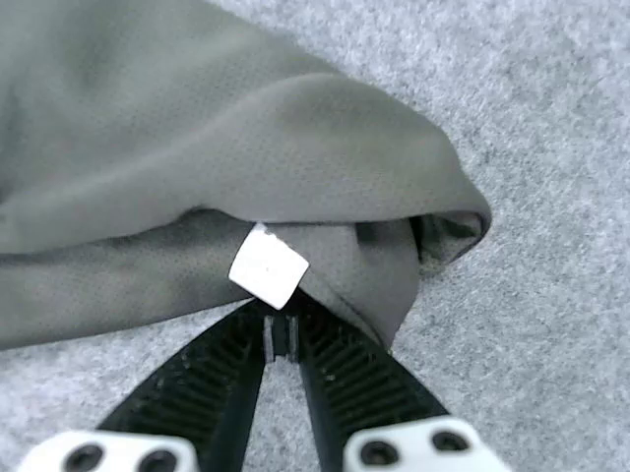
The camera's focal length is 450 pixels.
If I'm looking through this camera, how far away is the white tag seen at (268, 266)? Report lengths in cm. 13.7 cm
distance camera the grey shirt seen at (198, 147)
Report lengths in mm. 121 mm
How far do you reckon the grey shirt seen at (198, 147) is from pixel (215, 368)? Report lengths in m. 0.061 m
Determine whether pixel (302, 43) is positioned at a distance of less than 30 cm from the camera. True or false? True
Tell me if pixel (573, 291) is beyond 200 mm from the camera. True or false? False
